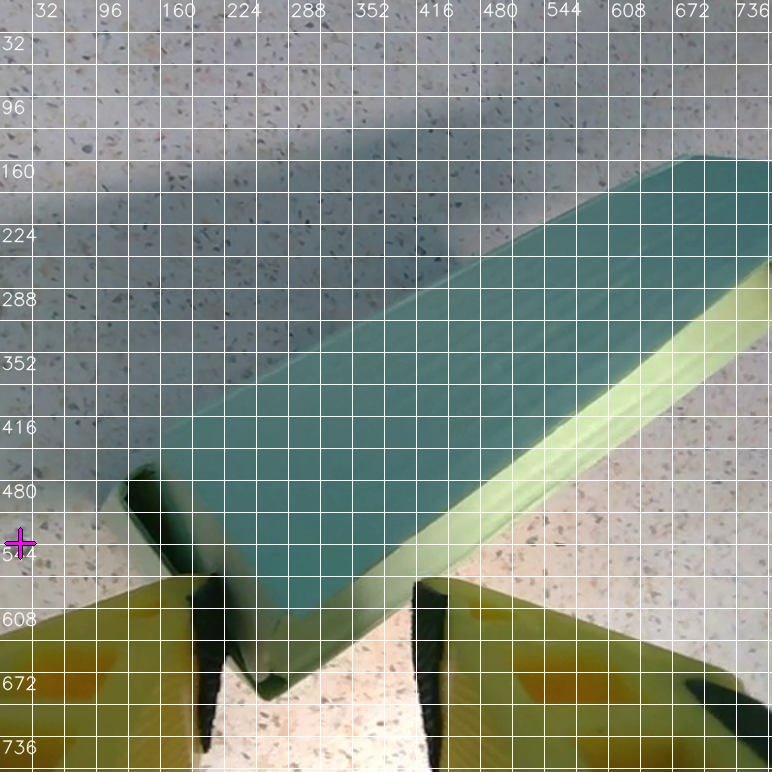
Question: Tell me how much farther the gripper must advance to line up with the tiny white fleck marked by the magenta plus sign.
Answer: Roughly 0.068 meters.

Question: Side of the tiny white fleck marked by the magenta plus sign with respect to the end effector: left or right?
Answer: Left.

